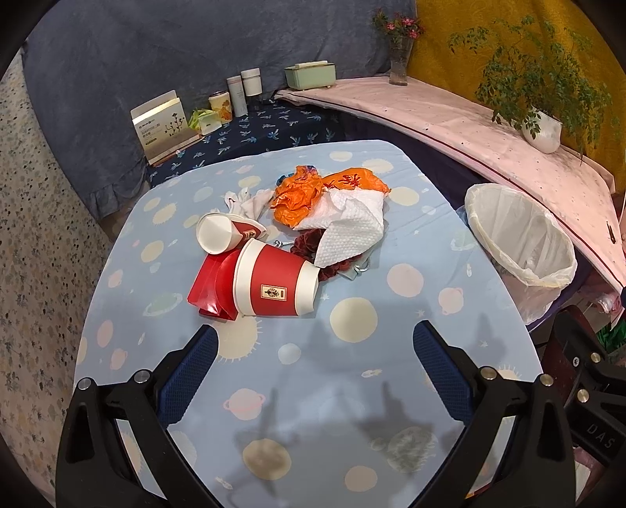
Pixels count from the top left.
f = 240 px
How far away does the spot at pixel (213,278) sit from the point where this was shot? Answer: approx. 10.3 inches
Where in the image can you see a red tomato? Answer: There isn't a red tomato in this view.
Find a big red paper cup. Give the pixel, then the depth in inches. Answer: (274,279), 9.6 inches
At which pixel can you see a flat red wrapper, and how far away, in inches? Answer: (207,285), 10.1 inches
